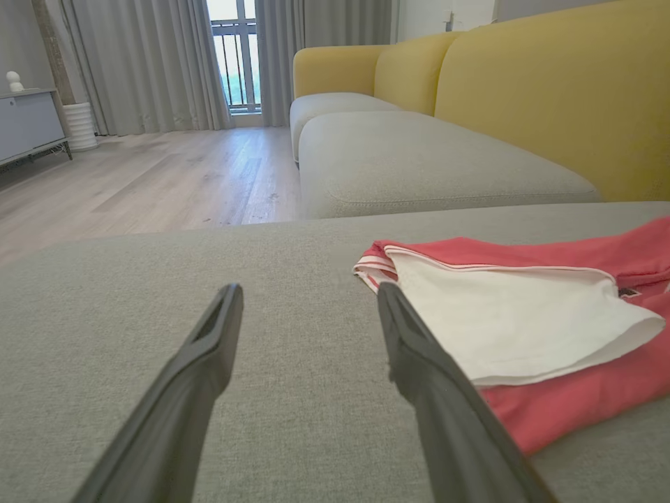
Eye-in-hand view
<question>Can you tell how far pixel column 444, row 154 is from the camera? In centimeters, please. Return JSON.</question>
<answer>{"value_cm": 75.7}</answer>
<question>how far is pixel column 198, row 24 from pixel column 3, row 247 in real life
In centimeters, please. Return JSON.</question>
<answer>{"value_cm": 283.3}</answer>
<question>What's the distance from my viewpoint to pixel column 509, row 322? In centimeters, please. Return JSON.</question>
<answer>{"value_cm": 22.6}</answer>
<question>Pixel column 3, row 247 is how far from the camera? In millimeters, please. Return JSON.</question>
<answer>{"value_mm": 1169}</answer>
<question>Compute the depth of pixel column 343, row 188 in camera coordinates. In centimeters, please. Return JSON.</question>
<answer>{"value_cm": 65.4}</answer>
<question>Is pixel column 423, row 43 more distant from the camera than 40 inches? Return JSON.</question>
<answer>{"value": true}</answer>
